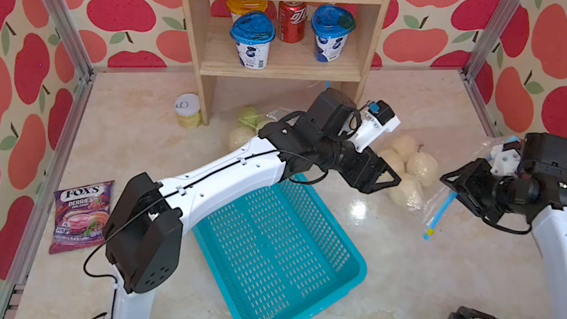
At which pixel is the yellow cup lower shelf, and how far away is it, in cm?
(237, 8), 92.5 cm
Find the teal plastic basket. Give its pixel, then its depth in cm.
(280, 259), 87.9 cm
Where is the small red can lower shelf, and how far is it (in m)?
(292, 16), 0.923 m
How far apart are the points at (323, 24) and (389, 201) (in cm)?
42.6
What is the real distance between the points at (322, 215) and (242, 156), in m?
0.355
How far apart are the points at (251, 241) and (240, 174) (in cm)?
41.1
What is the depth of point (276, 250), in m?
0.891
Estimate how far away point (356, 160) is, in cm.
69.2
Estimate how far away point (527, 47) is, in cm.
101.9
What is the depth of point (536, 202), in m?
0.546
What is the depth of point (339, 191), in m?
0.983
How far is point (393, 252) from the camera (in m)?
0.897
